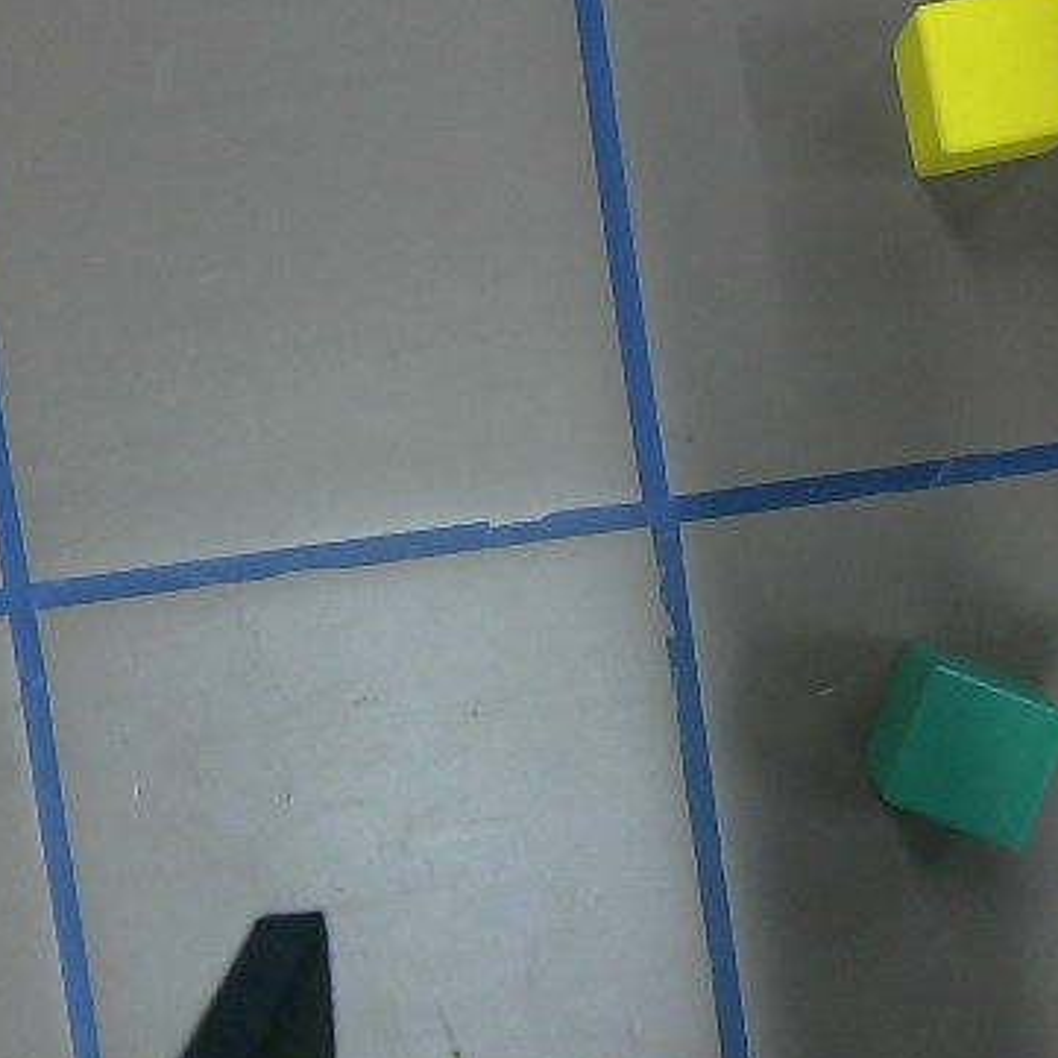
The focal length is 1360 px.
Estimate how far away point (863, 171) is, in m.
0.49
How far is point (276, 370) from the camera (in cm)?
49.6
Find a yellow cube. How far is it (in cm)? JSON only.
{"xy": [992, 74], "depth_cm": 43.9}
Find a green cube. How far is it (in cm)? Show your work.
Location: (971, 745)
Opposite edges: (879, 714), (1050, 783)
Span in pixels = √((1050 − 879)² + (783 − 714)²) = 184 px
Physical span ≈ 6.0 cm
Distance = focal length × physical span ÷ span in pixels = 1360 × 6.0 ÷ 184 = 44.3 cm
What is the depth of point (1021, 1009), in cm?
50.1
